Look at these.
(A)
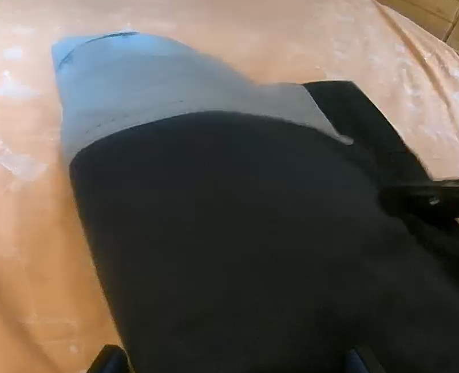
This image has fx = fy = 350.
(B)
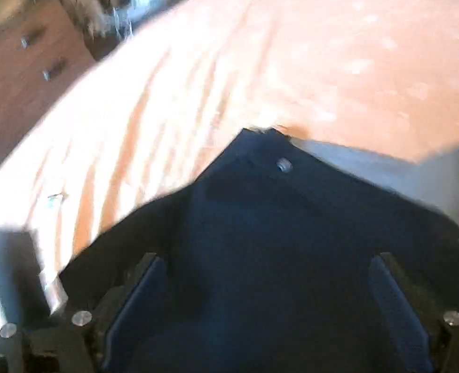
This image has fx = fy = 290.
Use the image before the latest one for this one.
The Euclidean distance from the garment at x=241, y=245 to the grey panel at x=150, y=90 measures 121 millimeters.
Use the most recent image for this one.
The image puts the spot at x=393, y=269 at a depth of 92 millimeters.
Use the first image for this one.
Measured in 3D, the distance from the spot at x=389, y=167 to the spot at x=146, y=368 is 214 millimeters.
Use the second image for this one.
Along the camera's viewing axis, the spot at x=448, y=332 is 57 millimeters out.
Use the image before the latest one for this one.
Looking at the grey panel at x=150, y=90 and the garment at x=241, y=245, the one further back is the grey panel.
